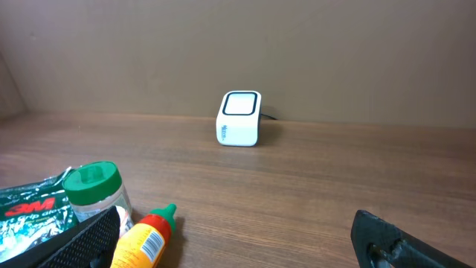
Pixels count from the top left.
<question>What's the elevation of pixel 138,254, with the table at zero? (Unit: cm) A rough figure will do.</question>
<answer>It's 5 centimeters up.</answer>
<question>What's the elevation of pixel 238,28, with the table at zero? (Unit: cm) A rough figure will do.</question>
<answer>It's 23 centimeters up.</answer>
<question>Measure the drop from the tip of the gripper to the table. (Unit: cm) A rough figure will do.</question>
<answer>I'd estimate 18 centimeters.</answer>
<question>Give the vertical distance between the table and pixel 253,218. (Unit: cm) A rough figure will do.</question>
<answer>Its height is 0 centimeters.</answer>
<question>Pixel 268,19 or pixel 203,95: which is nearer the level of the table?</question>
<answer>Pixel 203,95 is lower.</answer>
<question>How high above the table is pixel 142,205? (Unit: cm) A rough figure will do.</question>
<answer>It's 0 centimeters up.</answer>
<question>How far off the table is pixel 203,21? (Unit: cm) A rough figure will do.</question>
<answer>It's 25 centimeters up.</answer>
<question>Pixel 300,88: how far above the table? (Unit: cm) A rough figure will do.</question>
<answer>Its height is 9 centimeters.</answer>
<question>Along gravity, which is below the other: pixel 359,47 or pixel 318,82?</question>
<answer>Pixel 318,82 is lower.</answer>
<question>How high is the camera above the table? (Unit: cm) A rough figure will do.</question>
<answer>The camera is at 26 centimeters.</answer>
